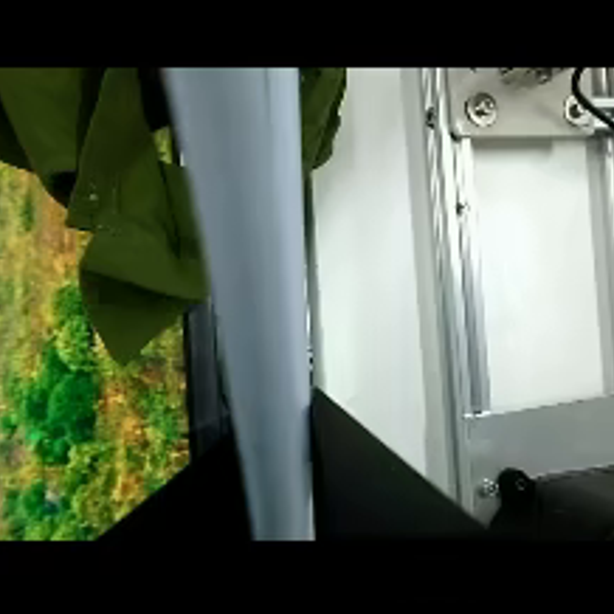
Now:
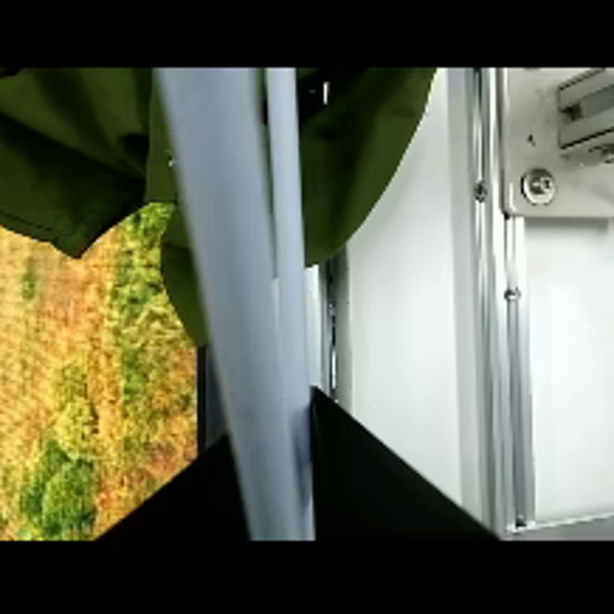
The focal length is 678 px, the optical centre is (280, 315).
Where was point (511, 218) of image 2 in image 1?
[458, 140]
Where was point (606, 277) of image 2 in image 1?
[550, 191]
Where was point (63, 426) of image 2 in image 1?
[63, 341]
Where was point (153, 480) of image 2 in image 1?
[145, 387]
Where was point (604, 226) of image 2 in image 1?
[548, 145]
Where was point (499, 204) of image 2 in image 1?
[447, 126]
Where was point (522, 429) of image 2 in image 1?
[477, 330]
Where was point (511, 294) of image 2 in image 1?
[461, 208]
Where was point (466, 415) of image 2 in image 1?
[426, 320]
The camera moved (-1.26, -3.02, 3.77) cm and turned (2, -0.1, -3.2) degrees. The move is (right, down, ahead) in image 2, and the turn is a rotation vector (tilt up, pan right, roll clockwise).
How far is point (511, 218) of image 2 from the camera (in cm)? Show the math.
Same point in image 1: (458, 140)
Lens distortion: small
Without the rotation = (458, 140) rotated by (-2, 0.1, 3.2) degrees = (467, 175)
Shift in x = 467 - 511 = -44 px
Pixels from centre = 467 - 280 = 187 px
Depth = (focal length * move right - pixels from centre * move ahead) / shift = (678 * (-1.26) - 187 * 3.77) / (-44) = (-854.28 - 704.99) / (-44) = -1559.27 / (-44) = 35.4 cm
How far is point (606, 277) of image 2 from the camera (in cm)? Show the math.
Same point in image 1: (550, 191)
Lens distortion: small
Without the rotation = (550, 191) rotated by (-2, 0.1, 3.2) degrees = (556, 230)
Shift in x = 556 - 606 = -50 px
Pixels from centre = 556 - 280 = 276 px
Depth = (focal length * move right - pixels from centre * move ahead) / shift = (678 * (-1.26) - 276 * 3.77) / (-50) = (-854.28 - 1040.52) / (-50) = -1894.8 / (-50) = 37.9 cm
